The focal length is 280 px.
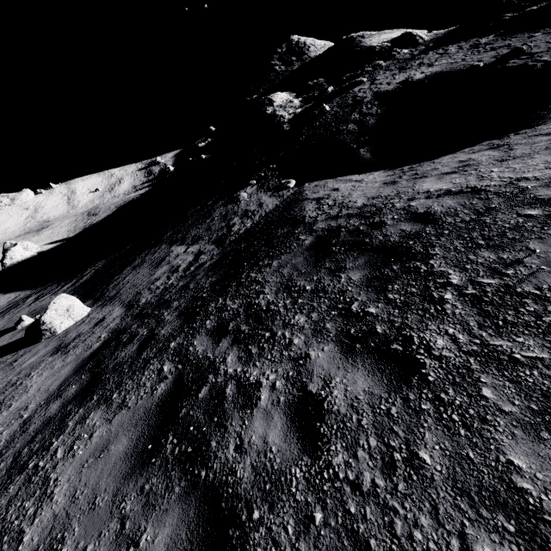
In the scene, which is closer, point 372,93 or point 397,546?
point 397,546

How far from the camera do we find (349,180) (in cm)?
1123

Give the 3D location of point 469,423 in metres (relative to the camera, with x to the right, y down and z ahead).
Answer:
(1.48, 1.12, 2.09)

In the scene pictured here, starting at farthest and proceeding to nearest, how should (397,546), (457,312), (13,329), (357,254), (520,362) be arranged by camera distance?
(13,329) > (357,254) > (457,312) > (520,362) > (397,546)

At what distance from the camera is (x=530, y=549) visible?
59.0 inches

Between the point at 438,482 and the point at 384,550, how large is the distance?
56 cm

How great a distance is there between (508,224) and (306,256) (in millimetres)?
3232

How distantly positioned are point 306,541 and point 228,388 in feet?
5.87

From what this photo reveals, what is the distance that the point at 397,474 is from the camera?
202cm

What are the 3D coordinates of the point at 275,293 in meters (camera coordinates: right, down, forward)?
(-0.01, 0.32, 4.98)

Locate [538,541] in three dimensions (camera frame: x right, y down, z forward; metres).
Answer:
(1.44, 1.46, 1.51)

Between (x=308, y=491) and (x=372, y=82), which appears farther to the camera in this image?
(x=372, y=82)

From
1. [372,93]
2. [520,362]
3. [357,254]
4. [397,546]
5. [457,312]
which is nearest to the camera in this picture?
[397,546]

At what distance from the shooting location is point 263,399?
122 inches

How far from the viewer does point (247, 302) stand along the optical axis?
201 inches

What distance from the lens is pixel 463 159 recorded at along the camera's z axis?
25.5 ft

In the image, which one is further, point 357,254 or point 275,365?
point 357,254

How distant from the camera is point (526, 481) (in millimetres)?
1717

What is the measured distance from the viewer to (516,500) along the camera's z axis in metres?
1.67

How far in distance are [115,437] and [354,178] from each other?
440 inches

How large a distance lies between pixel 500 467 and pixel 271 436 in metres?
1.78

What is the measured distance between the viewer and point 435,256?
395cm

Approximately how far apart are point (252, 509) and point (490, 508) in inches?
65.4
